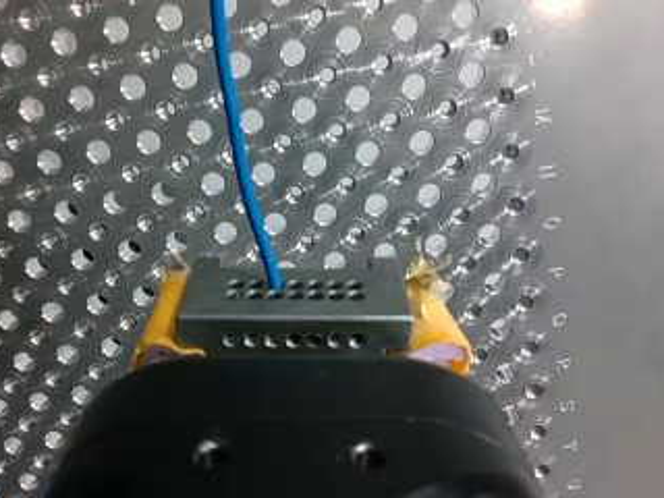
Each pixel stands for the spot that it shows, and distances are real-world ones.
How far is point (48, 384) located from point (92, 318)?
4.0cm

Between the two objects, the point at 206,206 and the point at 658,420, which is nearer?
the point at 206,206

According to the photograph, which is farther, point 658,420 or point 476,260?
point 658,420

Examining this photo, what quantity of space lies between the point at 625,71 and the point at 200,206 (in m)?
0.160

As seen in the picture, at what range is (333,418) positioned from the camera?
0.077 metres

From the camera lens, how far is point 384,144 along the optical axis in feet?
0.763

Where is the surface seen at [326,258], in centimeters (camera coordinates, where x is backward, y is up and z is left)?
(-24.7, -0.4, 0.2)

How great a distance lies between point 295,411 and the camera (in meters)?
0.078

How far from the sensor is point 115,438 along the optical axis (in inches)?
2.92

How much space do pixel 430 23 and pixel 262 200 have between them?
0.286ft

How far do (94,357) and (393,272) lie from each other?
0.598ft

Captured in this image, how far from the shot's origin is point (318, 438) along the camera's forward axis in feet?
0.243

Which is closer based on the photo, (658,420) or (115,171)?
(115,171)

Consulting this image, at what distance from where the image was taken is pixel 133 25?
0.720 feet

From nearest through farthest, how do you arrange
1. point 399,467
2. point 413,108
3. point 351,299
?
point 399,467
point 351,299
point 413,108

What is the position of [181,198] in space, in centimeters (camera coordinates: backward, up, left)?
(-23.9, 2.0, 5.9)

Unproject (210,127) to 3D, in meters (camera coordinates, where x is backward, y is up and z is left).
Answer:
(-0.231, 0.045, 0.045)

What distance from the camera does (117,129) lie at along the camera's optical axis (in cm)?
23.1

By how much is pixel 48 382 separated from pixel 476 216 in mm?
194

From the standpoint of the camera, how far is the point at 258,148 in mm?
233

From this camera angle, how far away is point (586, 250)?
0.805 feet

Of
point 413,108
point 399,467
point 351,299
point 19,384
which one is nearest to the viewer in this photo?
point 399,467

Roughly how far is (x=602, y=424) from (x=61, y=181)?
9.57 inches
